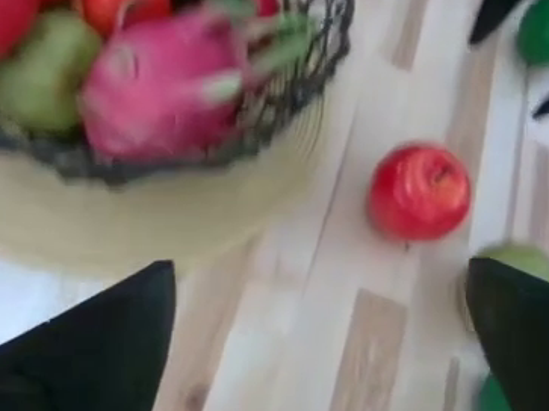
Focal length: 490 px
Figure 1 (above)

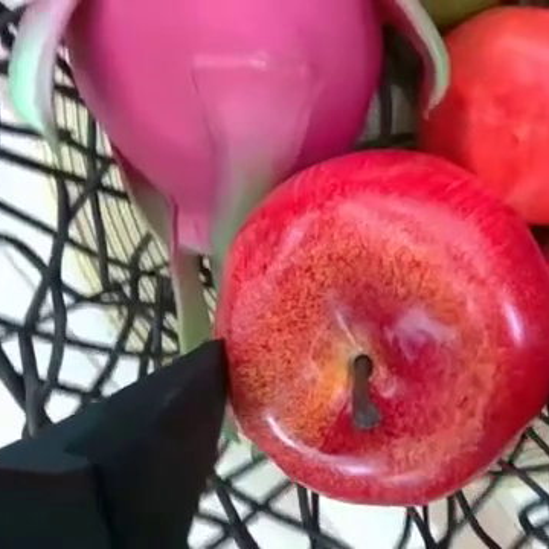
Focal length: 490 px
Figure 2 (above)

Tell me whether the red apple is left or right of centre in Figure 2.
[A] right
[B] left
A
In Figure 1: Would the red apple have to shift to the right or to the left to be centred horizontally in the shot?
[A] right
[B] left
B
